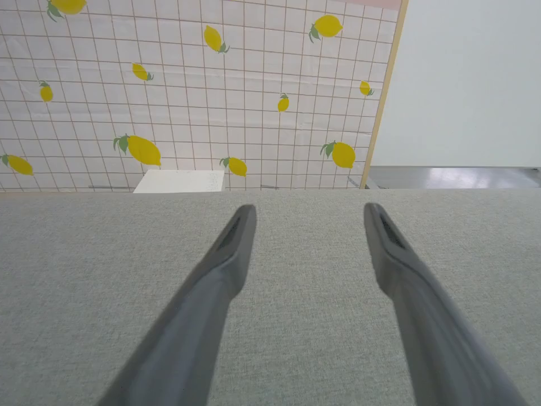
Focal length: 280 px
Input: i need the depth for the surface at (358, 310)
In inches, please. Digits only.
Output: 8.2
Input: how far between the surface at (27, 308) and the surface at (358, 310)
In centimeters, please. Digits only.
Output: 24.4
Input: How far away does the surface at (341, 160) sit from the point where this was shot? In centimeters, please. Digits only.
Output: 89.5
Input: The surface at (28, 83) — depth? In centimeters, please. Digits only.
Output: 70.7
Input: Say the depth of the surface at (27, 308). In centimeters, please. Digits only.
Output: 21.3
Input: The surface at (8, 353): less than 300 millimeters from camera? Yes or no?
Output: Yes
